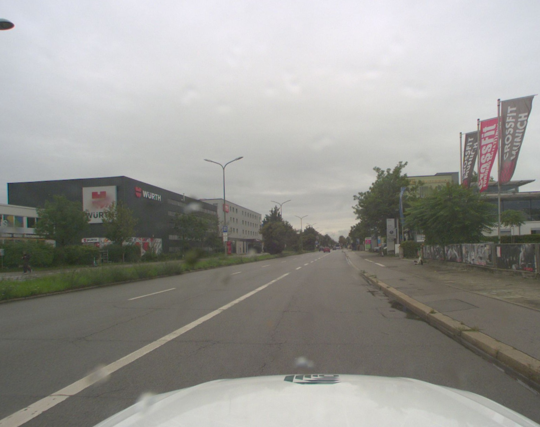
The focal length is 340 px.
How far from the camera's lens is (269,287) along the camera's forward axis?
1438 centimetres

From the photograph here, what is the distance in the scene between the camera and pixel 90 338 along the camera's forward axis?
6.49 metres

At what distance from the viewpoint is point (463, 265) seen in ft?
52.1

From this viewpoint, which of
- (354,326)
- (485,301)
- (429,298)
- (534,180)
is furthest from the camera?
(534,180)

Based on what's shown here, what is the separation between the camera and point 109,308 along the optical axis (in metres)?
9.93

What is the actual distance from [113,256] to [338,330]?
140 feet

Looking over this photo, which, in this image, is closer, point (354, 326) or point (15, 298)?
point (354, 326)

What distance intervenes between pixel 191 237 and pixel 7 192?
27.2 m

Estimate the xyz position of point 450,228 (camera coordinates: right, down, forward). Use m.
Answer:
(9.99, 0.80, 17.53)

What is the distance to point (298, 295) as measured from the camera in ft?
38.6

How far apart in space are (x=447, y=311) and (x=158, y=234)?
5778cm

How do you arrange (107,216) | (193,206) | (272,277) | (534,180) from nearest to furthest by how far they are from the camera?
(272,277), (107,216), (534,180), (193,206)

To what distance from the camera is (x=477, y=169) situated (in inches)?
693

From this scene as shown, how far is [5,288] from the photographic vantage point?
1245cm

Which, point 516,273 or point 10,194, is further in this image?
point 10,194

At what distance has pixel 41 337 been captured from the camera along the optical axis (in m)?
6.74

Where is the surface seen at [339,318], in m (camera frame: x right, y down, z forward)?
(1.61, 2.39, 7.42)

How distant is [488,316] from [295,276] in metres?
14.1

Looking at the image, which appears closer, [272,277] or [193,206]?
[272,277]

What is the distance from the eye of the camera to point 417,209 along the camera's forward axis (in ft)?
69.6

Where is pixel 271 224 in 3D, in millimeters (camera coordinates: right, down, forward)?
(515, 1841, 57101)

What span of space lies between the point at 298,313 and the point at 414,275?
971cm

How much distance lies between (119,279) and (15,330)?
8558 mm
